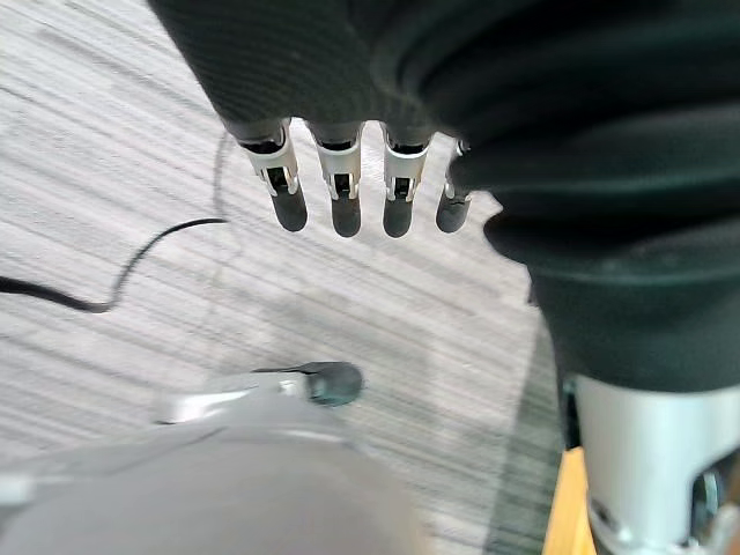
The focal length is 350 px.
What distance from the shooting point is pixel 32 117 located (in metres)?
0.50

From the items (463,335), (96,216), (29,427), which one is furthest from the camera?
(463,335)

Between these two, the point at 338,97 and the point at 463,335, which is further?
the point at 463,335

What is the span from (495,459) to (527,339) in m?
0.23

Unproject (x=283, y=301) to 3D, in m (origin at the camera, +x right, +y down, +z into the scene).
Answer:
(-0.155, 0.022, 0.562)

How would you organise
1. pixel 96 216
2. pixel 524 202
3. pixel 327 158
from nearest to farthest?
pixel 524 202
pixel 327 158
pixel 96 216

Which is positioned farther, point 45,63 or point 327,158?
point 45,63

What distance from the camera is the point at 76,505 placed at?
135 millimetres

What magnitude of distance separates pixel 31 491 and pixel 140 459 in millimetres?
49

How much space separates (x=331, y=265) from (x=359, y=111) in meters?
0.53

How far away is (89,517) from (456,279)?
0.61 m

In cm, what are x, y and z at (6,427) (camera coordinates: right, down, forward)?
(-46.6, 17.5, 42.7)

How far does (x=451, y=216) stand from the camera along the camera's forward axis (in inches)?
6.23

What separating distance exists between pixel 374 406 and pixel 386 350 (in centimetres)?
9.3

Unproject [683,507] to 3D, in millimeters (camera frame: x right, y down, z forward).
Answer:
(44, 32, 49)

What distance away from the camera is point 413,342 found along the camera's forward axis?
618mm

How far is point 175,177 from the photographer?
545mm

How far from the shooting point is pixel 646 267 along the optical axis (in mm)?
42

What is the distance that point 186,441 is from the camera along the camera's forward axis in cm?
18.5

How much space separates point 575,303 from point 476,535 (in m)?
0.69

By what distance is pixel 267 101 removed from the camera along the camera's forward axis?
7.6cm

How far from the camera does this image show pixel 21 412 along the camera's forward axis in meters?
0.43

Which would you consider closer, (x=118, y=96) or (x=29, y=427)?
(x=29, y=427)
